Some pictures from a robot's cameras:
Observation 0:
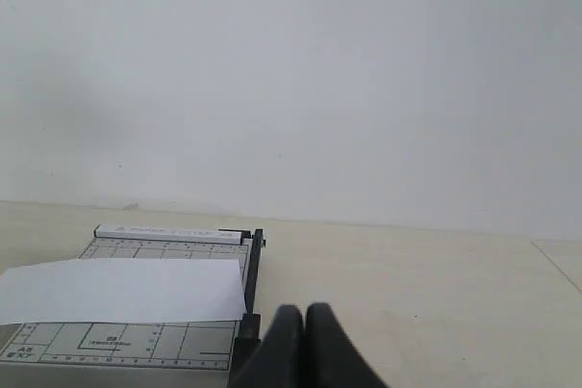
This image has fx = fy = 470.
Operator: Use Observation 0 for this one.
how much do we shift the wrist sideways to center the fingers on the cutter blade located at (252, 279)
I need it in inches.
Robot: left 2.0
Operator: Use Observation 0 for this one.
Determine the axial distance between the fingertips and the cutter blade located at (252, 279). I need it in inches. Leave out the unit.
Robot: 12.8
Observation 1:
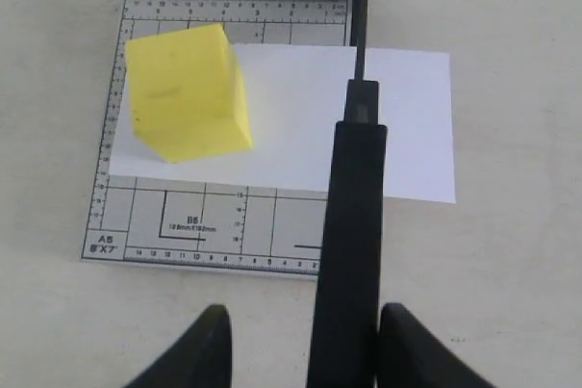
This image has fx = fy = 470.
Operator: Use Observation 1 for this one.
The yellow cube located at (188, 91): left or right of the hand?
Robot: left
